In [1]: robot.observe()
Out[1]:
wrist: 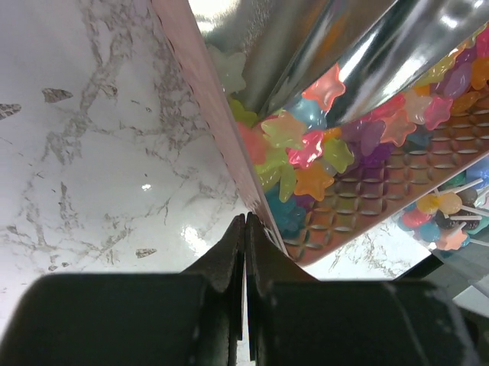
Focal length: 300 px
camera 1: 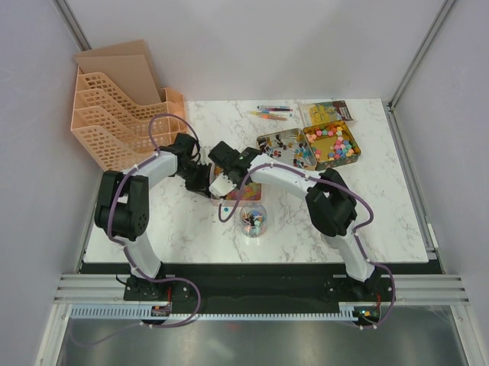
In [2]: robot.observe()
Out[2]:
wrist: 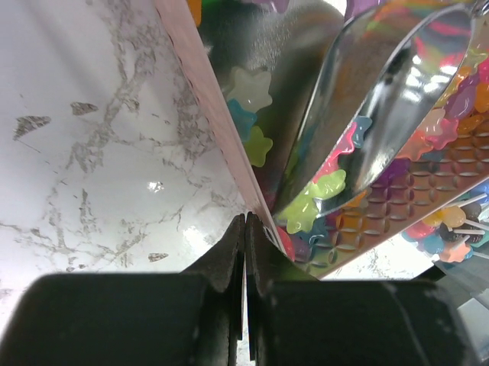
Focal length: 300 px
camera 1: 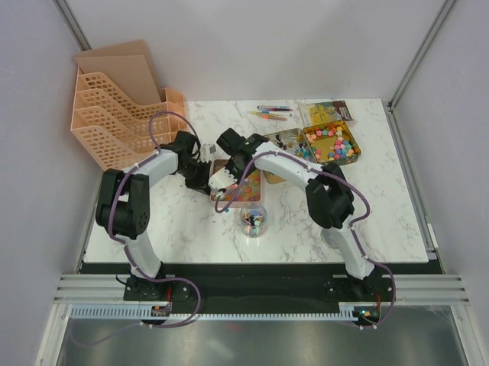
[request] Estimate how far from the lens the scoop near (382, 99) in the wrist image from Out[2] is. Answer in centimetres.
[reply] 12.5 cm.
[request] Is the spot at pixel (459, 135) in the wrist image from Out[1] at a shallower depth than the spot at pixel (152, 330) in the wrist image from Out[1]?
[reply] No.
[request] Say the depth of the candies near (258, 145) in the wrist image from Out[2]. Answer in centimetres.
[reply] 14.7 cm.
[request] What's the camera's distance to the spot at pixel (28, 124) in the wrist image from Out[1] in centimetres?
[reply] 11.1 cm.
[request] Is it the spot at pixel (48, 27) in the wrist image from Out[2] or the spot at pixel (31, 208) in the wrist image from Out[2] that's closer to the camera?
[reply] The spot at pixel (48, 27) in the wrist image from Out[2].
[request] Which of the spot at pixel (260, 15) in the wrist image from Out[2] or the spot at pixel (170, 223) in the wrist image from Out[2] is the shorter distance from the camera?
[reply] The spot at pixel (260, 15) in the wrist image from Out[2].
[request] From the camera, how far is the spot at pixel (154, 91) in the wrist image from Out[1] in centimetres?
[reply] 12.4 cm.
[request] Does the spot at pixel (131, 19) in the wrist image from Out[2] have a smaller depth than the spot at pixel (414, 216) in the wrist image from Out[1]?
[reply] Yes.
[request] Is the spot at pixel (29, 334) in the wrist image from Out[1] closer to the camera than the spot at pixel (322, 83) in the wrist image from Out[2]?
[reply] Yes.
